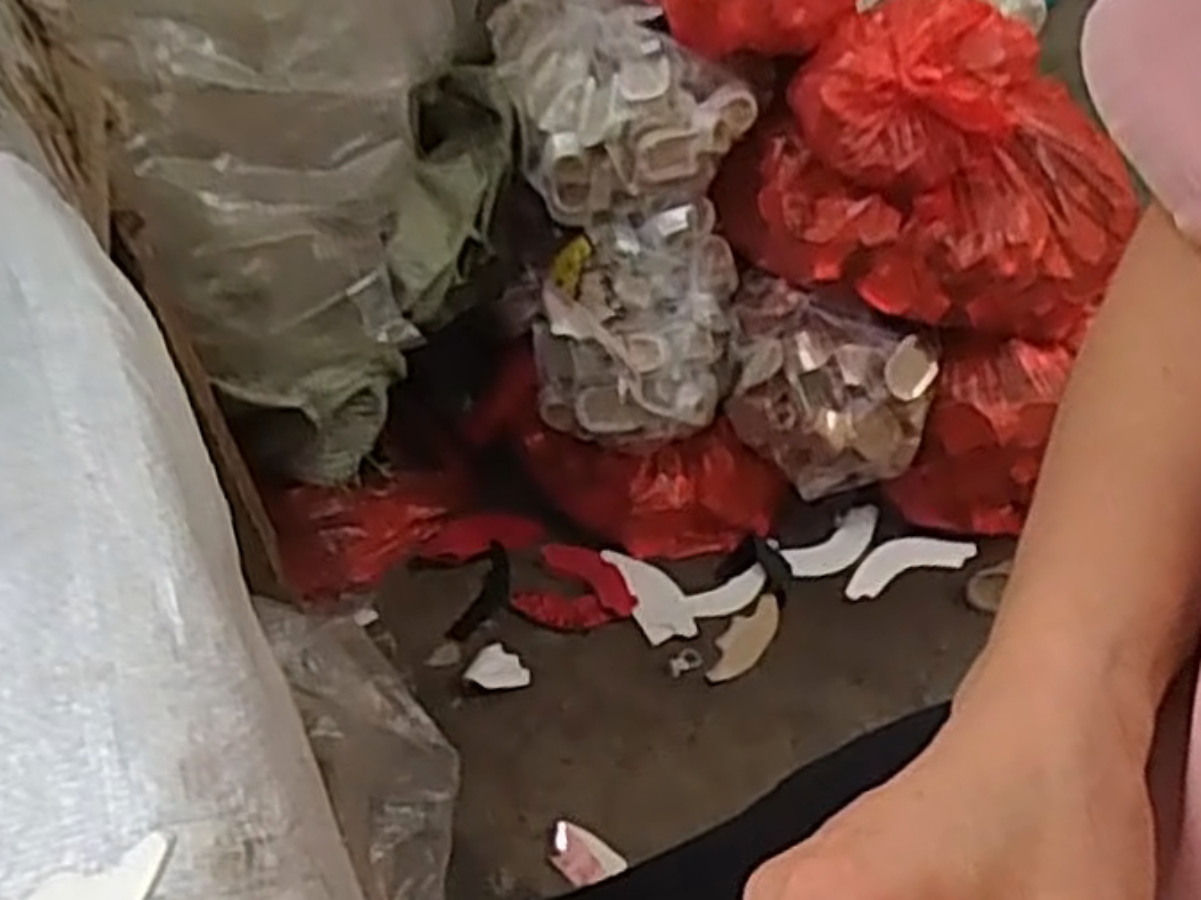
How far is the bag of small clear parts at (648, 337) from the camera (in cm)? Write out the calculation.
Opposite edges: (635, 212), (635, 447)
Physical span ≈ 20.7 cm
Span in the image = 447 - 212 = 235 px
Focal length ≈ 1240 px
Depth = focal length · physical span / span in the image = 1240 · 20.7 / 235 = 109.2 cm
